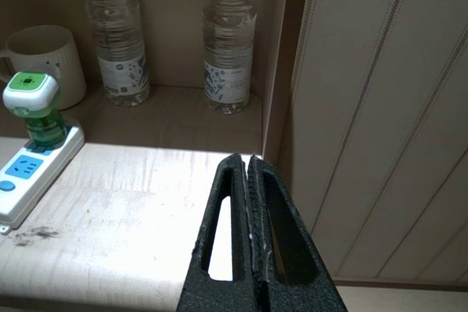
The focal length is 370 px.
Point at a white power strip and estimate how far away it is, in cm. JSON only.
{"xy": [5, 199], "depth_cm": 41.4}
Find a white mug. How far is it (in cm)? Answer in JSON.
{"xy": [56, 59], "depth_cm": 48.6}
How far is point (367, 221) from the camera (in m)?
0.84
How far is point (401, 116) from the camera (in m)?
0.61
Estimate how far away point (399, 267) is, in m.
0.98
